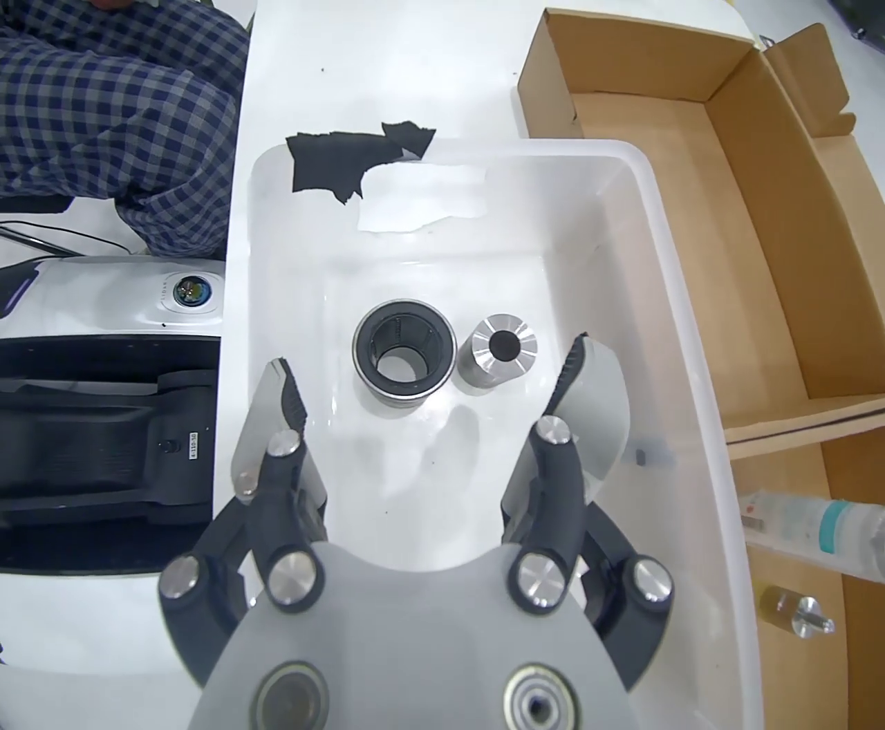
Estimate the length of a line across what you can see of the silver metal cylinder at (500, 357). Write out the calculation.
True size ≈ 3.6 cm
Edge pixels: (473, 330), (519, 376)
Size in the image = √((519 − 473)² + (376 − 330)²) = 65 px
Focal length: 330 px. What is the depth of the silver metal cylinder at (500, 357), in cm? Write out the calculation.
Distance from the camera = focal length × true size / size in the image = 330 × 3.6 / 65 = 18.3 cm
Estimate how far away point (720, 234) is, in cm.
26.9
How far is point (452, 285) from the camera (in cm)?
24.3
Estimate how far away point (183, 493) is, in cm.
48.8
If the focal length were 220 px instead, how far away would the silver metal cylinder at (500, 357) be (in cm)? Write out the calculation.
Distance from the camera = focal length × true size / size in the image = 220 × 3.6 / 65 = 12.2 cm
